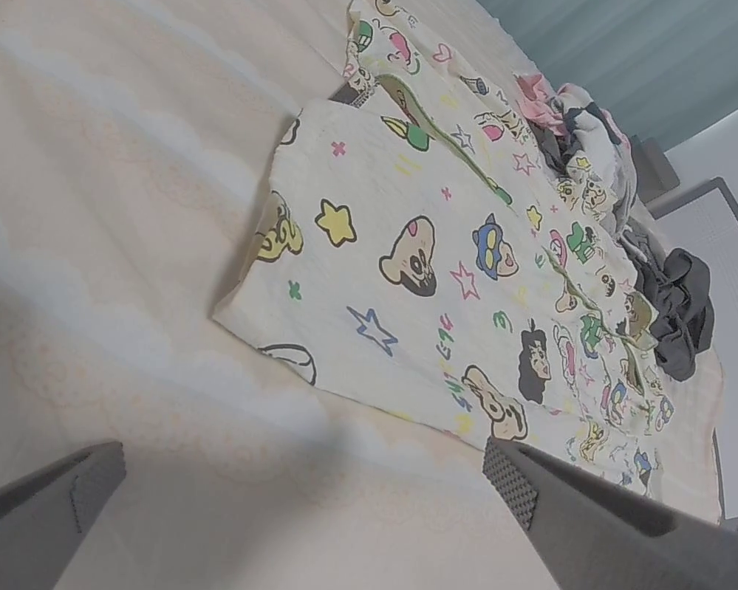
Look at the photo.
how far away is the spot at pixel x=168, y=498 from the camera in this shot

It's roughly 0.089 m from the lens.

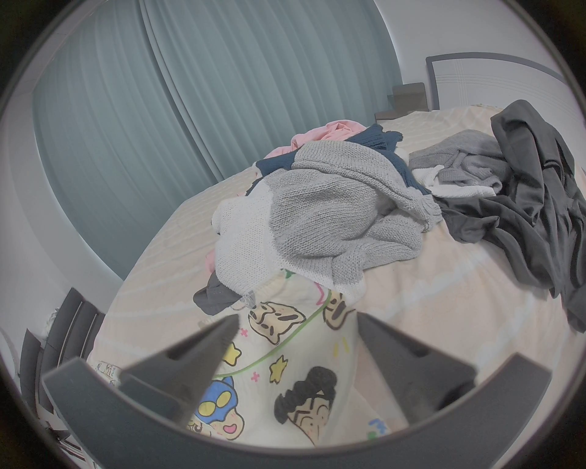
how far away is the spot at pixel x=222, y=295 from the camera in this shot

It's roughly 0.138 m from the lens.

